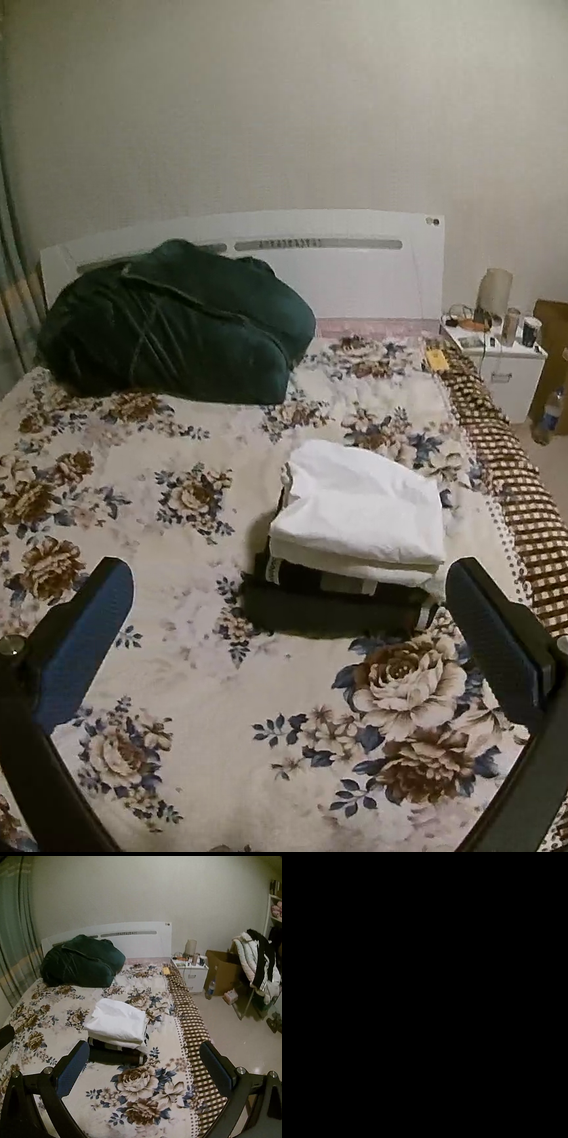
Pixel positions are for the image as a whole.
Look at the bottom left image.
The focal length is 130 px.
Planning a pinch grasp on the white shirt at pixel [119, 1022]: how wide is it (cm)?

28.5 centimetres

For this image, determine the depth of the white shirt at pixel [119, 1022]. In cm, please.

63.5 centimetres

